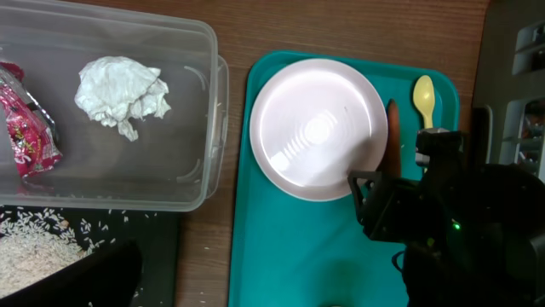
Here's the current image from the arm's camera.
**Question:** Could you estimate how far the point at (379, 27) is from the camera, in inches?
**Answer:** 15.5 in

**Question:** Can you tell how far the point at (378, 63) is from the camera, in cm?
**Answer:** 38.0 cm

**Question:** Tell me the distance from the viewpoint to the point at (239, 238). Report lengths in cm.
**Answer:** 37.0 cm

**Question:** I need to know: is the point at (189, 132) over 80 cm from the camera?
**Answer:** No

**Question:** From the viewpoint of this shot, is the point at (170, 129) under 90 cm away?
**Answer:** Yes

